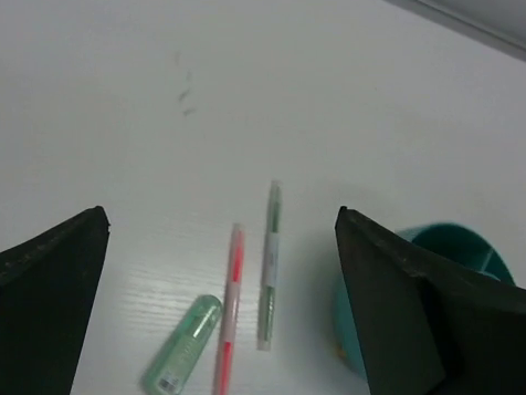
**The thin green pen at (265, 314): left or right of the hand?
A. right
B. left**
A.

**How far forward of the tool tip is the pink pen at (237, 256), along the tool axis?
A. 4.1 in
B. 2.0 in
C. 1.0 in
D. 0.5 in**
A.

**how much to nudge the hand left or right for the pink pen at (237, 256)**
0.2 in right.

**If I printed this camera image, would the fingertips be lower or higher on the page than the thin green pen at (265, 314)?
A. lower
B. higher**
B.

